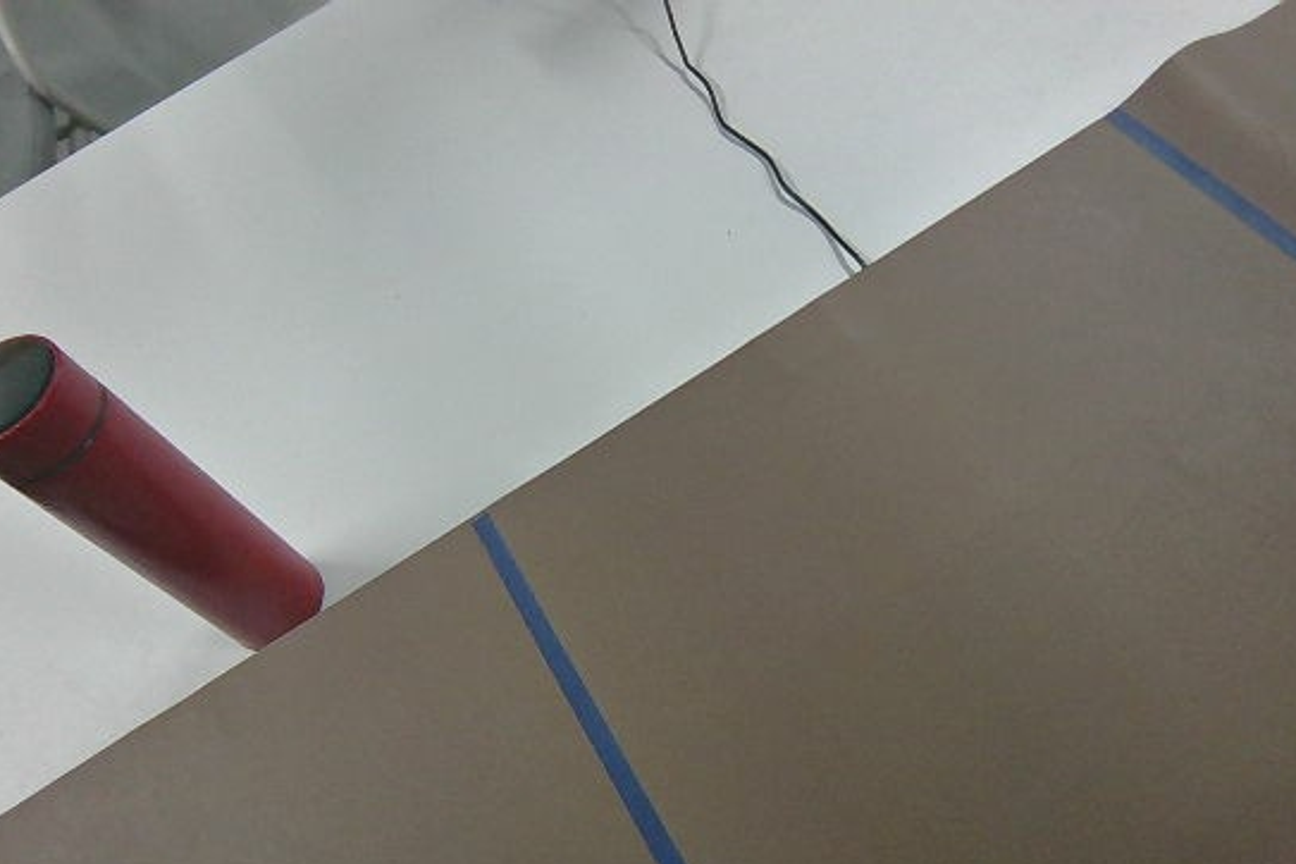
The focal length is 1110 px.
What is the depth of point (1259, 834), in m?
0.414
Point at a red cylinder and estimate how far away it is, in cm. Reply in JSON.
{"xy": [63, 440], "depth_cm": 53.6}
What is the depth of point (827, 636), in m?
0.491
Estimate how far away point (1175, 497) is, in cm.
48.6
